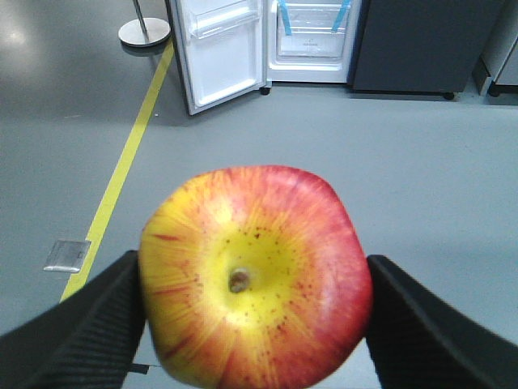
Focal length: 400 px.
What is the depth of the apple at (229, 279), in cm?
10.6
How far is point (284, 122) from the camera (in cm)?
169.7
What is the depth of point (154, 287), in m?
0.102
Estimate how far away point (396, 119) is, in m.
1.691
